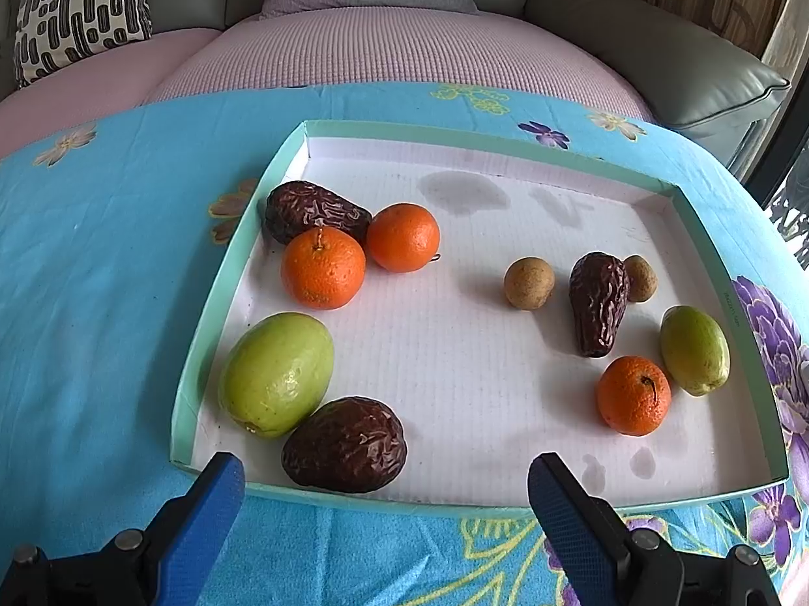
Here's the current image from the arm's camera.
Of the two objects the small brown fruit at (528, 279) and the large green fruit at (278, 370), which is shorter lengthwise in real life?
the small brown fruit

Which side of the image would the small brown fruit at (528, 279) move toward on its way to the large green fruit at (278, 370), the left or the right?
left

Direction check: does moving the white tray at (488, 385) to the large green fruit at (278, 370) mean going left or right in the image?
left

In the image, should the small brown fruit at (528, 279) move up or down to reach the large green fruit at (278, 370)?
down

Toward the small brown fruit at (528, 279), does the white tray at (488, 385) need to move up or down in the image?
up

